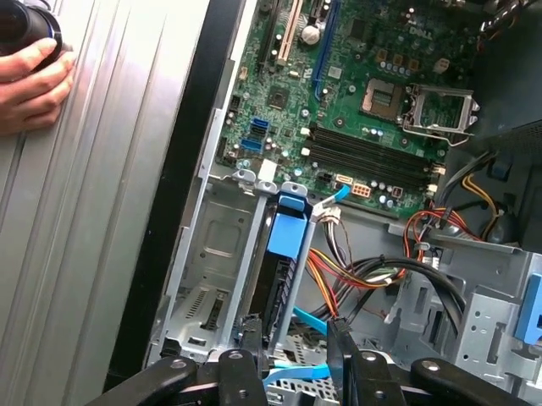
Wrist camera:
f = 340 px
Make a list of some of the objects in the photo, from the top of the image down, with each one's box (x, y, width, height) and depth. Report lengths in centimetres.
- green motherboard: [217, 0, 262, 217]; 37.2 cm
- black cable bundle: [435, 151, 62, 56]; 36.3 cm
- black cable bundle: [358, 258, 108, 76]; 27.6 cm

